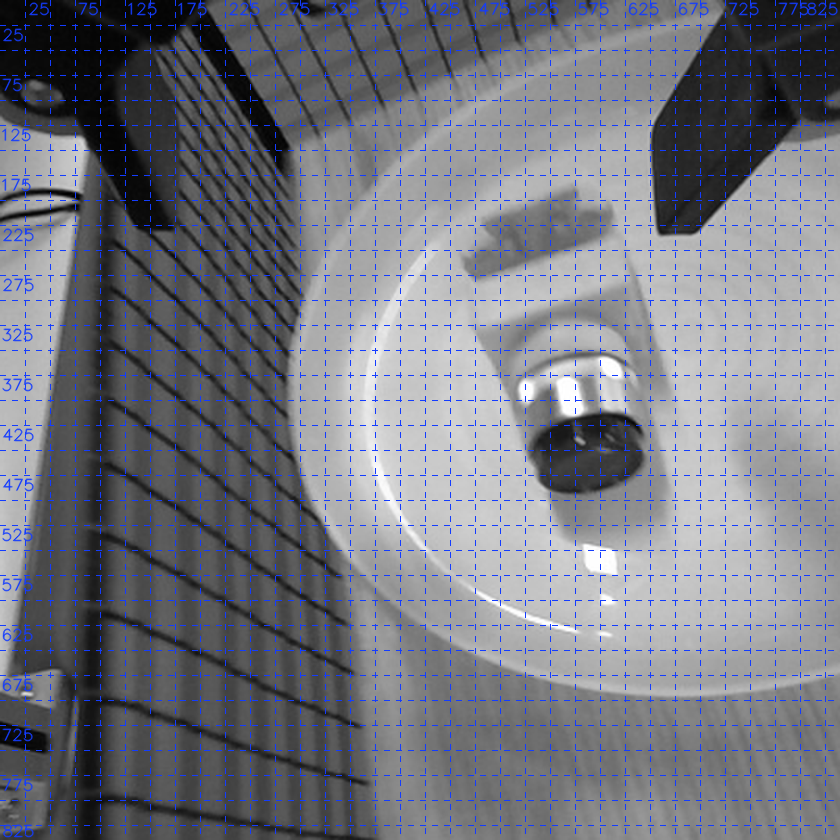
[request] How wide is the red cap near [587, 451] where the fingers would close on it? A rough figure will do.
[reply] 1 inch
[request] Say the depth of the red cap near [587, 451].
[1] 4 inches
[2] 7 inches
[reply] 2
